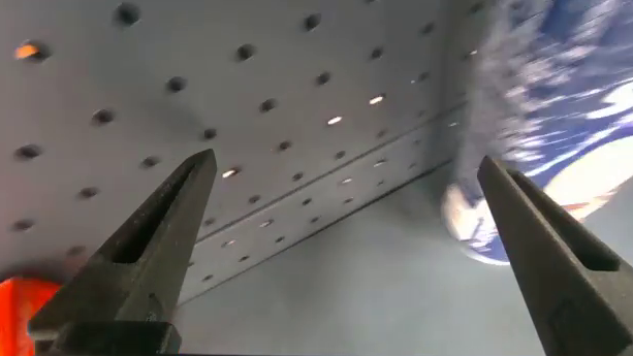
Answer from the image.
1. Report the point-to-point distance between the point at column 85, row 199 and the point at column 345, row 194.
[A] 0.244 m
[B] 0.074 m
[C] 0.135 m
[D] 0.441 m
C
2. Looking at this photo, what's the depth of the point at column 613, row 309?
[A] 0.068 m
[B] 0.116 m
A
3. Which is more close to camera, the point at column 85, row 199 or the point at column 298, row 303?
[A] the point at column 85, row 199
[B] the point at column 298, row 303
A
4. Which has the lower depth value, the point at column 532, row 248 or the point at column 349, row 201?
[A] the point at column 349, row 201
[B] the point at column 532, row 248
B
5. Quick one: depth of the point at column 345, row 194?
[A] 0.212 m
[B] 0.121 m
A
6. How far off is the point at column 613, row 309 from the point at column 298, row 303?
[A] 0.285 m
[B] 0.164 m
B
7. How far does the point at column 468, row 320 lie from the point of view of this shot?
[A] 0.306 m
[B] 0.186 m
[C] 0.832 m
[D] 0.505 m
B
